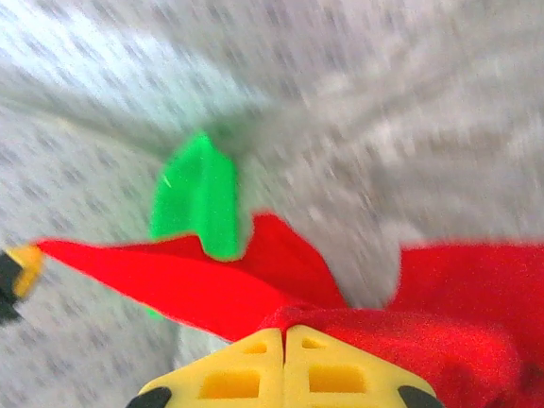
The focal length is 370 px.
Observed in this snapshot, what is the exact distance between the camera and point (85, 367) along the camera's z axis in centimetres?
78.0

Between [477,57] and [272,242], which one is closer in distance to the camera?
[477,57]

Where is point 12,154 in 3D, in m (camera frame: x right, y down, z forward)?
(-0.546, -0.104, 0.782)

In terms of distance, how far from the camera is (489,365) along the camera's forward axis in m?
0.29

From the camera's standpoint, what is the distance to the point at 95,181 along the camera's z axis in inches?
34.57

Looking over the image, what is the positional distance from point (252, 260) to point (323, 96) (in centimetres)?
32.4

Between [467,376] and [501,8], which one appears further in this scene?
[501,8]

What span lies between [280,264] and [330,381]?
1.754ft

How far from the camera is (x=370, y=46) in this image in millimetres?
591

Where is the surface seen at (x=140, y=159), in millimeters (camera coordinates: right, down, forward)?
(-342, -116, 964)

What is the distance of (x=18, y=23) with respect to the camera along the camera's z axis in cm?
60.2

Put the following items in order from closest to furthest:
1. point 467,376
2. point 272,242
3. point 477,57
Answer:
point 467,376
point 477,57
point 272,242

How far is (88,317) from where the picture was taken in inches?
31.70

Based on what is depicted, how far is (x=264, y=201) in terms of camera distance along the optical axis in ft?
2.41

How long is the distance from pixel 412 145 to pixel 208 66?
388 millimetres

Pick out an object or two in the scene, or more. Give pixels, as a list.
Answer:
- t-shirt (449, 348)
- basket (198, 196)

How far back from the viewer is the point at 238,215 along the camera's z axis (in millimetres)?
797

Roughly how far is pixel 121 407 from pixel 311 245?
587mm
